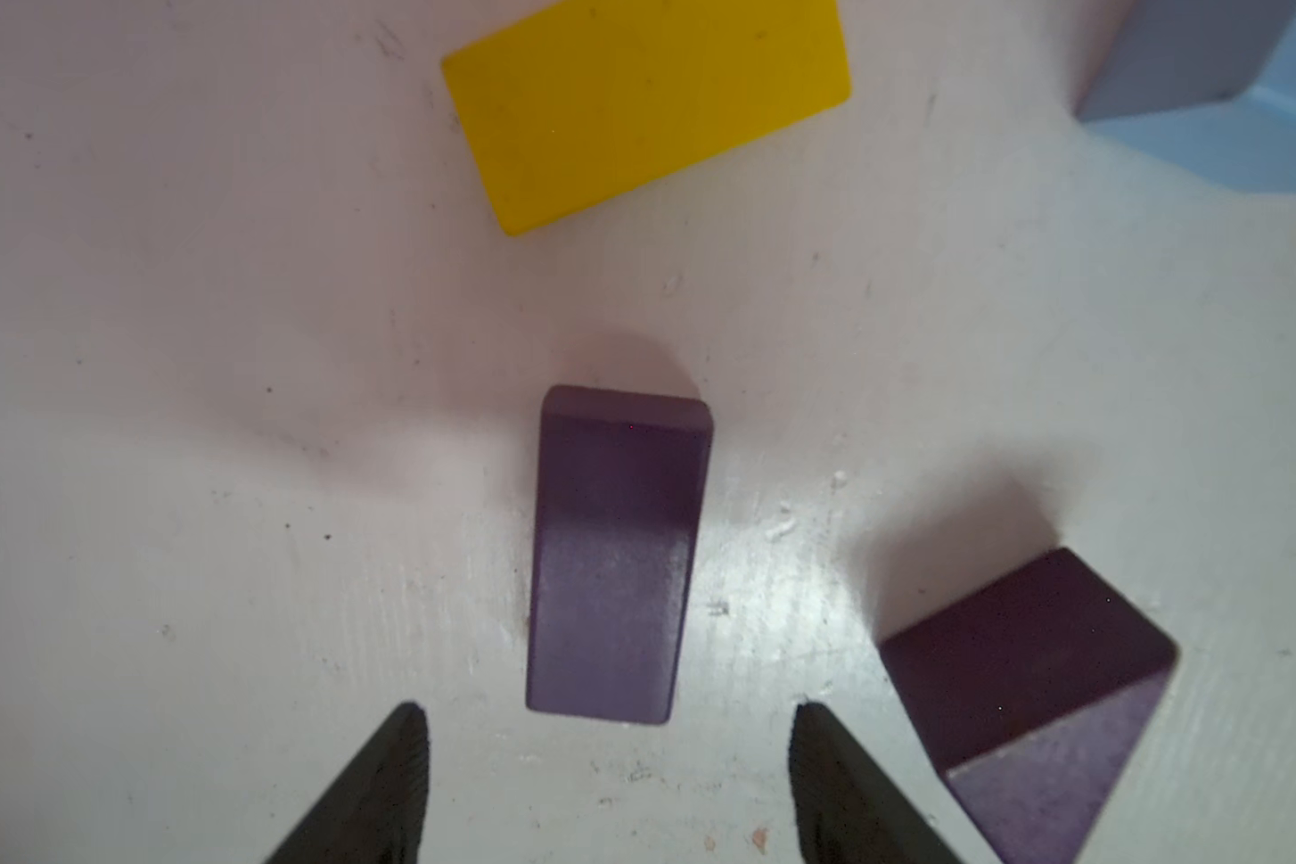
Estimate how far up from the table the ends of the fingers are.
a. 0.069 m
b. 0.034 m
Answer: b.
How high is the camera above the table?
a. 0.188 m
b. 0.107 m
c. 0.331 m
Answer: b.
